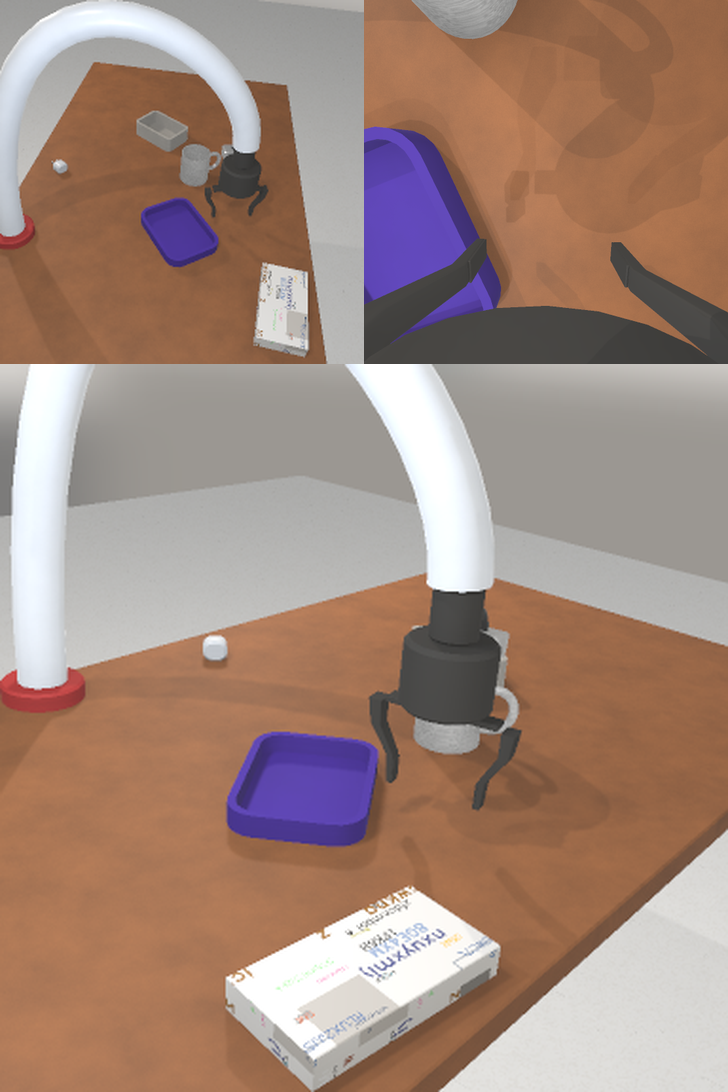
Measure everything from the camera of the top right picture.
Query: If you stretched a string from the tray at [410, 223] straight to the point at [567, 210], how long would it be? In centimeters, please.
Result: 12.5 centimeters.
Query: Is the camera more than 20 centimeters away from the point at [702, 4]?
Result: Nope.
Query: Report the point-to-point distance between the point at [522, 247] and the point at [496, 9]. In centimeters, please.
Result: 16.4 centimeters.
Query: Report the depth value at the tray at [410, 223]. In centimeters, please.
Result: 15.2 centimeters.
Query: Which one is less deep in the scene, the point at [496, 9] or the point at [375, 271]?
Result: The point at [496, 9].
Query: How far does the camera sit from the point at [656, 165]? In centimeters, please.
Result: 14.1 centimeters.
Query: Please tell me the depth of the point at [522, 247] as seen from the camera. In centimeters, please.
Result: 15.7 centimeters.
